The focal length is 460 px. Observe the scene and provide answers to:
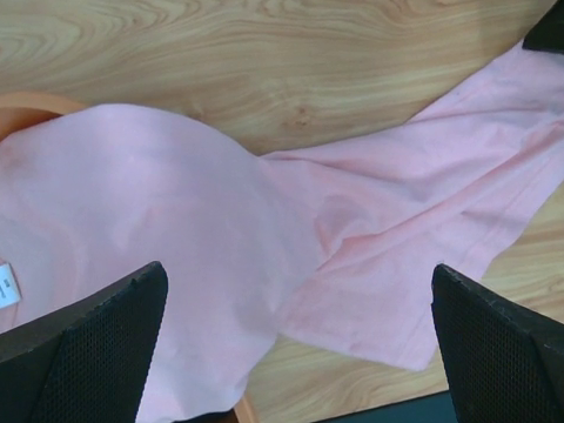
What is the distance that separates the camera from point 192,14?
1.289 ft

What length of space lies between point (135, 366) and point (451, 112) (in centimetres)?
37.1

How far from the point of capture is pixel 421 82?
40.8 centimetres

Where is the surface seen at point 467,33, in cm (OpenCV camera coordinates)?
(16.8, -16.2, 40.8)

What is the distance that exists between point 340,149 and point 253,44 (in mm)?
118

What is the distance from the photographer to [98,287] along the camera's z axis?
0.254 metres

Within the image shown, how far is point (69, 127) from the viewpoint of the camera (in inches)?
9.01

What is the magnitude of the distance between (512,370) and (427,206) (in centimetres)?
33.7

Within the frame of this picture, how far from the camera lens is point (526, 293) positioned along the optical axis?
0.423 metres

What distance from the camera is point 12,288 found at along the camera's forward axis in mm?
286

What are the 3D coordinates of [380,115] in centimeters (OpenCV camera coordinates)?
(8.8, -8.6, 40.7)

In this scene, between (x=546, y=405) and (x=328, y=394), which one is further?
(x=328, y=394)

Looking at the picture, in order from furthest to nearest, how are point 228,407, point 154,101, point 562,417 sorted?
point 154,101 > point 228,407 > point 562,417

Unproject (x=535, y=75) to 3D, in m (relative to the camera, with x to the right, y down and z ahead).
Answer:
(0.234, -0.126, 0.412)

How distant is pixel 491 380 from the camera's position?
0.099m

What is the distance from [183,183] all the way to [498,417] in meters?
0.183

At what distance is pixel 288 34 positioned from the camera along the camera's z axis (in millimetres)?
399

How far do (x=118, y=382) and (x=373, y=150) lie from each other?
334 millimetres

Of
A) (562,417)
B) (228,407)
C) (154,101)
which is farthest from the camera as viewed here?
(154,101)

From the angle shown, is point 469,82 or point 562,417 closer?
point 562,417

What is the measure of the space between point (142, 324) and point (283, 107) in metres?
0.303

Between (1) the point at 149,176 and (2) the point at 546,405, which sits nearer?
(2) the point at 546,405

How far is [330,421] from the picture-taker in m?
0.416
